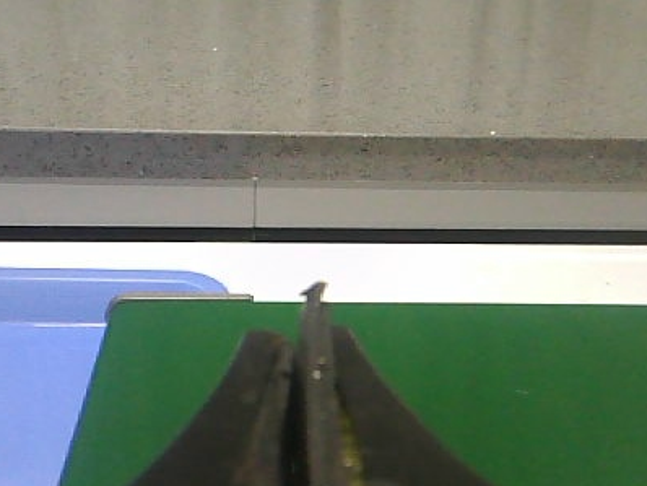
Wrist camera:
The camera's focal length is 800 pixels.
Q: How far back from the lens is the surface at (101, 117)?
A: 58.5 cm
Q: Say whether the surface at (98, 111) sits closer to the lens than the surface at (550, 75) does.
A: yes
Q: How far do you reckon the surface at (551, 200) is from the surface at (610, 358)?
A: 22.7 cm
Q: How far from the camera would you say the surface at (165, 114) is?
A: 59.7 cm
